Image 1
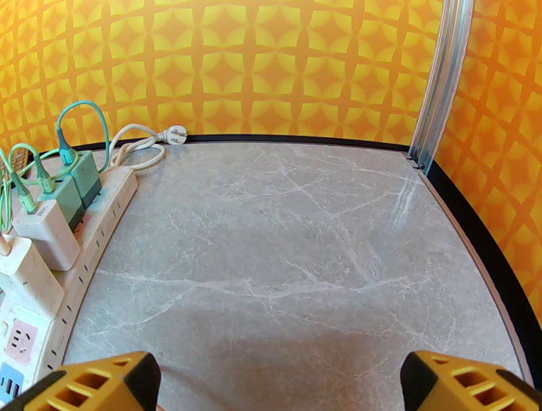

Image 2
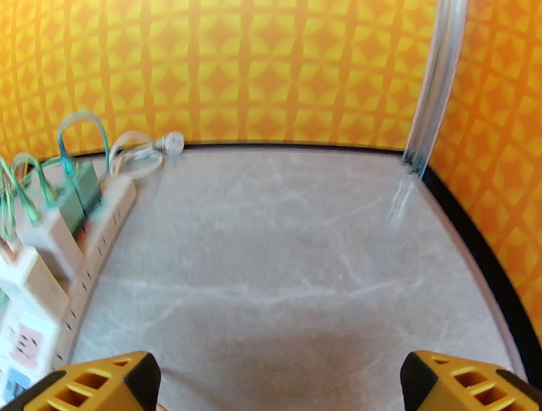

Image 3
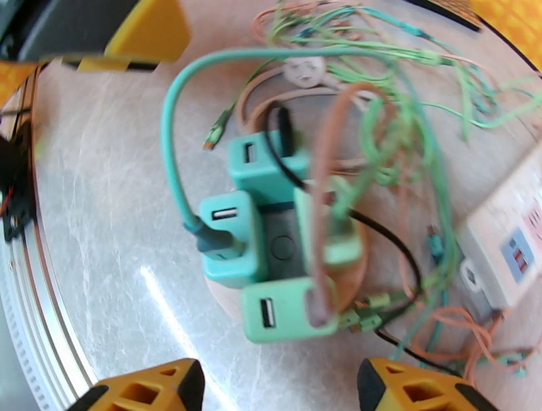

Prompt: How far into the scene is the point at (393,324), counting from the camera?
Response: Roughly 6.9 inches

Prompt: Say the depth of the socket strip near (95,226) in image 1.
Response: Roughly 8.6 inches

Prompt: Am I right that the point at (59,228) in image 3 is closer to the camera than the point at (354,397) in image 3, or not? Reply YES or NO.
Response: NO

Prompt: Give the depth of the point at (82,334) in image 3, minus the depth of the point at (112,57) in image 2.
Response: -5.5 inches

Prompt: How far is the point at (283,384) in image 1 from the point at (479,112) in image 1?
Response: Roughly 17.1 inches

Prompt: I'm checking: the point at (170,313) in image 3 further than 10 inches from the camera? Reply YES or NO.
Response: NO

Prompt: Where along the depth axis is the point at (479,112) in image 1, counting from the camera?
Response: Roughly 12.7 inches

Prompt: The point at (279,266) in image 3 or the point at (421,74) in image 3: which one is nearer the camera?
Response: The point at (279,266) in image 3

